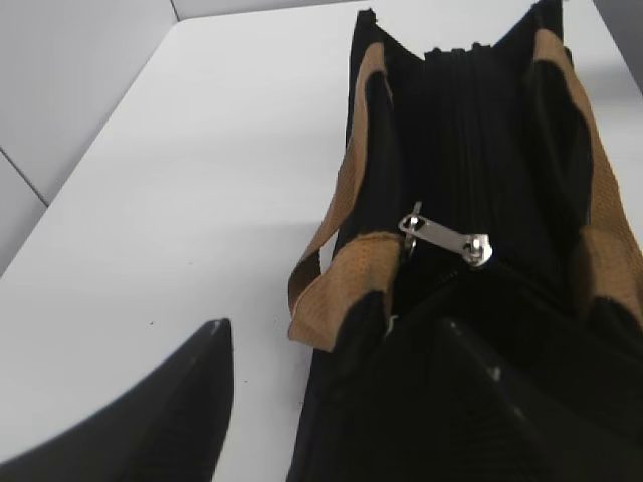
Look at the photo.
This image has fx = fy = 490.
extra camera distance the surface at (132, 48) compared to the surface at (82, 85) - 9 centimetres.
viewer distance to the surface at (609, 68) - 50 centimetres.
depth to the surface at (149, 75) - 60 centimetres.
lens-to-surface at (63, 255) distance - 40 centimetres.
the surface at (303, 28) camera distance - 63 centimetres.
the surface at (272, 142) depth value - 47 centimetres.
